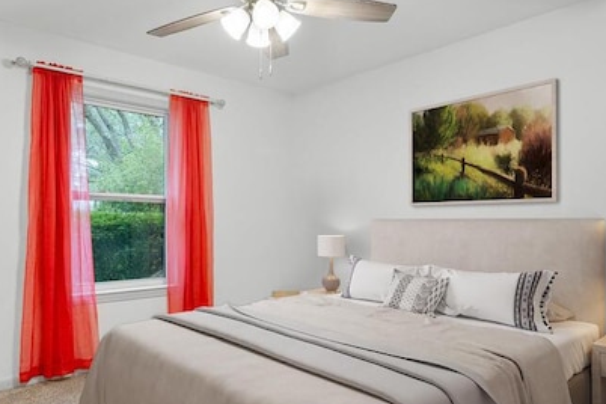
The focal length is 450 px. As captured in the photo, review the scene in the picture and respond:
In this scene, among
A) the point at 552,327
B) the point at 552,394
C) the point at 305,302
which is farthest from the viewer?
the point at 305,302

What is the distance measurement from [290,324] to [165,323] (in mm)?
745

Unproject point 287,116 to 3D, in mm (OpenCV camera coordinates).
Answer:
(-190, -965, 5195)

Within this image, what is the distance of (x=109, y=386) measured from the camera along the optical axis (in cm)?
237

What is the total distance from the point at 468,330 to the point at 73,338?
2.88 meters

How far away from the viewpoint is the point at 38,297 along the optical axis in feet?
10.8

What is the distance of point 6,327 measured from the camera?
3.19 metres

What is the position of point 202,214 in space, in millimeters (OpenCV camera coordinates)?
(-958, 125, 4257)

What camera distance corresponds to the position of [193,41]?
145 inches

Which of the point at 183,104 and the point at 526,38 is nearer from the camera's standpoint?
the point at 526,38

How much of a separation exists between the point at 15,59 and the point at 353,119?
2944 mm

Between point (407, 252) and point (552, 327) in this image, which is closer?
point (552, 327)

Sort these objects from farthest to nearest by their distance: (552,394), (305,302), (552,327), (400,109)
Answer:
(400,109)
(305,302)
(552,327)
(552,394)

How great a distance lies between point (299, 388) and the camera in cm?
169

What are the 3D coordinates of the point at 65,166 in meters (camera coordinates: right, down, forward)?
(-1.86, -0.28, 3.46)

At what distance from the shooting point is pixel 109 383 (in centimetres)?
237

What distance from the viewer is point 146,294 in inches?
157

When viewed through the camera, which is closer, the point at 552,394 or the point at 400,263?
the point at 552,394

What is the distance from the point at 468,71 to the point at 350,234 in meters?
1.84

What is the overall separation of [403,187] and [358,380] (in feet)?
8.80

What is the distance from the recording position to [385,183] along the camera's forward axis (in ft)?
14.1

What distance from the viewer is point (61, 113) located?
3.44m

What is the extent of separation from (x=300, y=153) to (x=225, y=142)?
3.11 ft
